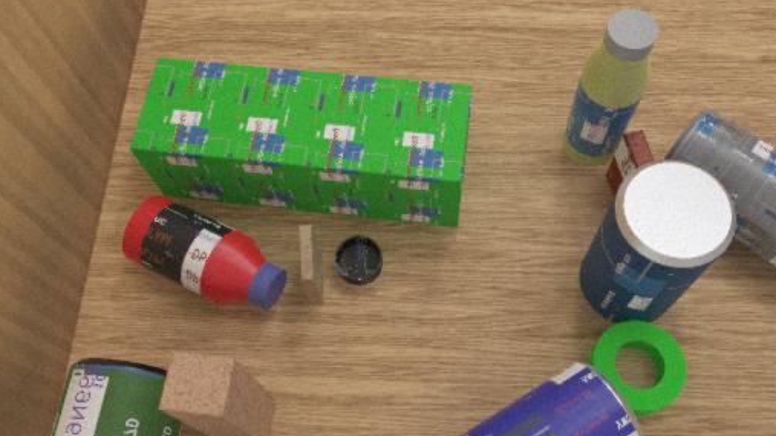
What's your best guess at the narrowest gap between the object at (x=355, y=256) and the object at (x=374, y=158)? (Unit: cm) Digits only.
2.0
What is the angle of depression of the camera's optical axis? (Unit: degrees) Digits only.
66
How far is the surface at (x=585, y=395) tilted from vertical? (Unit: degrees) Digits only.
69
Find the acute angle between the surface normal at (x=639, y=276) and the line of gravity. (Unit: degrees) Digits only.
90
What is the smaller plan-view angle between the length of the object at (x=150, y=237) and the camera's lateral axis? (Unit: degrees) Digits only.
27
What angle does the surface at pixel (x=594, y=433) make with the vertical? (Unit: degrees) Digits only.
75
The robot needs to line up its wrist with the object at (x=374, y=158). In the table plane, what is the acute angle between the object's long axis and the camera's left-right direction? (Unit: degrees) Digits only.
8
